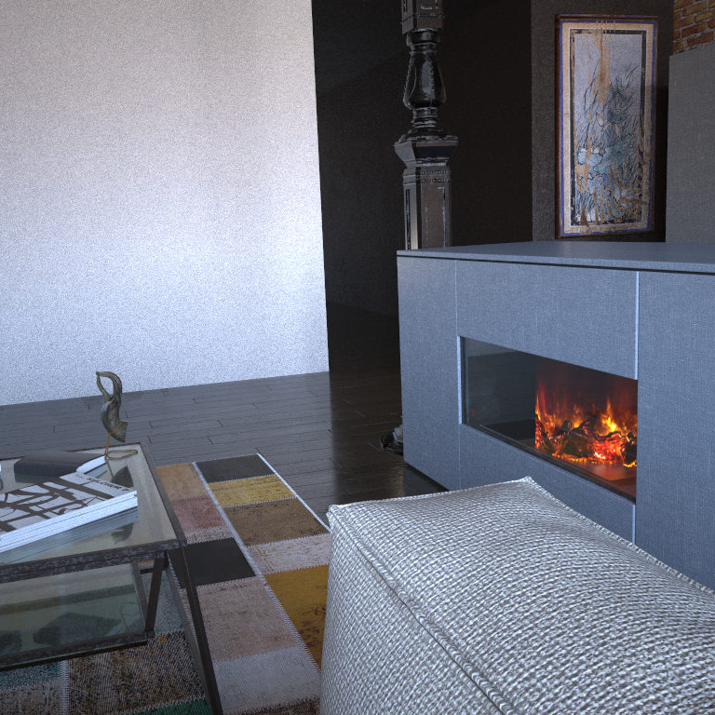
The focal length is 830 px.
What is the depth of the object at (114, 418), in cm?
208.1
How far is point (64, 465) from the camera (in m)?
1.991
